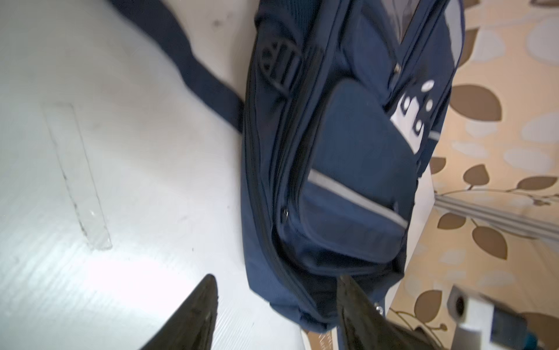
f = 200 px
Depth-wise, of point column 220, row 285 and point column 48, row 271, the nearer is point column 48, row 271.
From the viewpoint of this photo, point column 293, row 178 is 16.6 centimeters away.
The camera is separated from point column 145, row 278 by 15.6 centimeters.
